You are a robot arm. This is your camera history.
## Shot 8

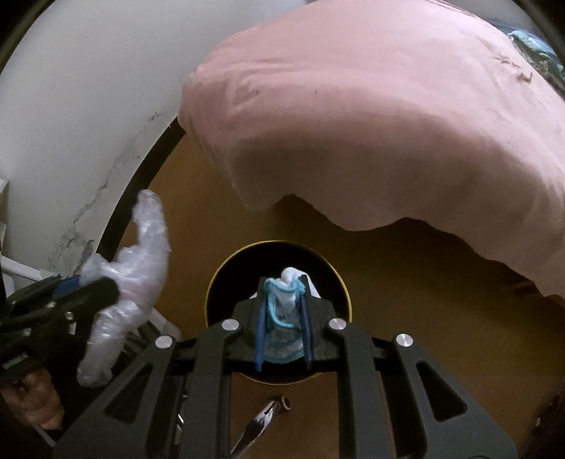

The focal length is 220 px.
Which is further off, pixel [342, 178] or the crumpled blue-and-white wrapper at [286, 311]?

pixel [342, 178]

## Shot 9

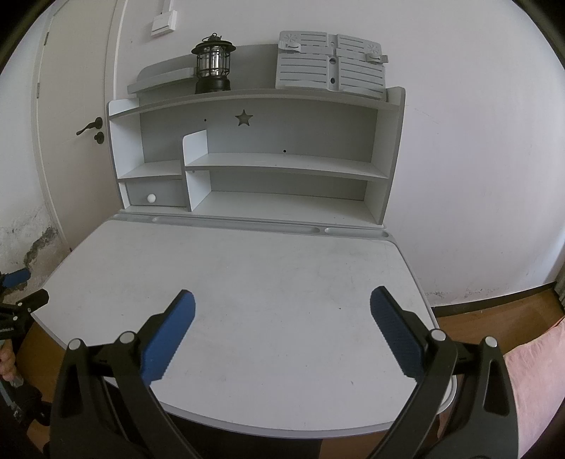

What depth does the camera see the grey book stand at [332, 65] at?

39.1 centimeters

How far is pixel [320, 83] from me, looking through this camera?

39.8 centimeters

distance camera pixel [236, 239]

43.4 centimeters

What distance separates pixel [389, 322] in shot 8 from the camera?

46.5 centimeters

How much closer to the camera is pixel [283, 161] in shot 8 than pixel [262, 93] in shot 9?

10.4 centimeters

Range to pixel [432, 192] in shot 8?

21.6 centimeters

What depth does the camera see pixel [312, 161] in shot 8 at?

24.9 centimeters

